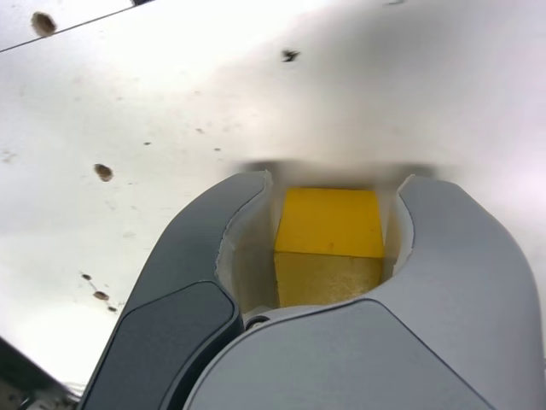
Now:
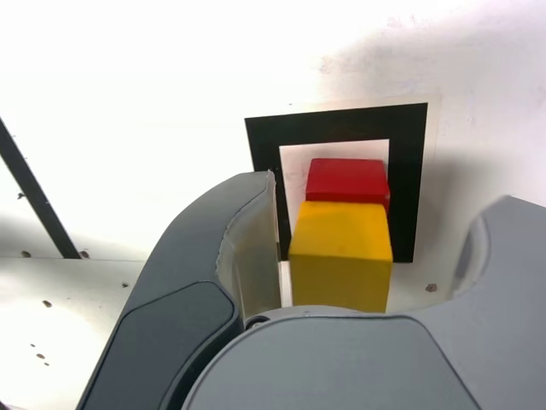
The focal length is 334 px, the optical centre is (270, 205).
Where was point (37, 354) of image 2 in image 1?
[94, 293]
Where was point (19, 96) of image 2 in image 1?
out of view
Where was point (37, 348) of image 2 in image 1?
[94, 282]
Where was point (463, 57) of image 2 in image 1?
out of view
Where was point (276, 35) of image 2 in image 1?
out of view
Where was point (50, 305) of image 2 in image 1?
[110, 174]
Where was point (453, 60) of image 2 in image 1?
out of view
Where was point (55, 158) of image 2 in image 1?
out of view
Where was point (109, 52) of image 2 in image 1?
out of view
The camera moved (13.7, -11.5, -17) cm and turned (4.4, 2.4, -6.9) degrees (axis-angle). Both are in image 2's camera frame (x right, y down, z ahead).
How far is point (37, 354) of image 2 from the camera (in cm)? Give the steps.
Same point in image 1: (94, 293)
Lens distortion: small
Without the rotation = (94, 293) rotated by (-4.4, -2.4, 6.9) degrees = (60, 300)
Shift in y = 300 - 354 = -54 px
Pixels from centre = 300 - 205 = 95 px
Depth = (focal length * move down - pixels from centre * move ahead) / shift = (334 * (-11.5) - 95 * (-17)) / (-54) = (-3841 - (-1615)) / (-54) = -2226 / (-54) = 41.2 cm
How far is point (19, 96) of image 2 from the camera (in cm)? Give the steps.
Same point in image 1: out of view, so can't triangulate
Estimated depth: about 21.3 cm
